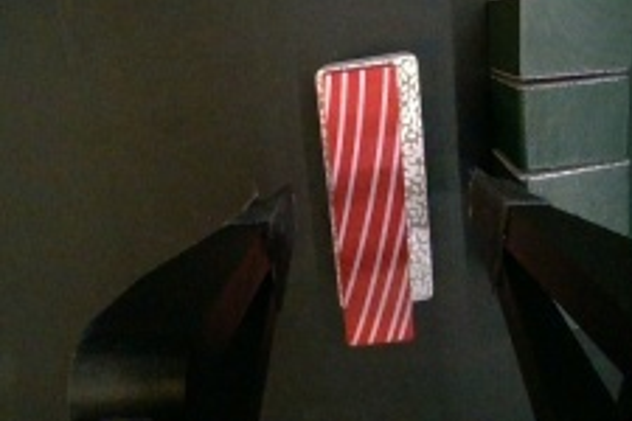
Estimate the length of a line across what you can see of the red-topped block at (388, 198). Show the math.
Real size ≈ 3.4 cm
Endpoints: (330, 204), (425, 195)
Size in pixels = √((425 − 330)² + (204 − 195)²) = 95 px
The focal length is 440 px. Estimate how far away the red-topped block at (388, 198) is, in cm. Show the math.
Distance = focal length × real size ÷ size in pixels = 440 × 3.4 ÷ 95 = 15.7 cm
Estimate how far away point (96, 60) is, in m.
0.171
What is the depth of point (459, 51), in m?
0.172
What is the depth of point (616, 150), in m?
0.143
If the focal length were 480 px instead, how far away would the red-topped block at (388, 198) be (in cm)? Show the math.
Distance = focal length × real size ÷ size in pixels = 480 × 3.4 ÷ 95 = 17.2 cm
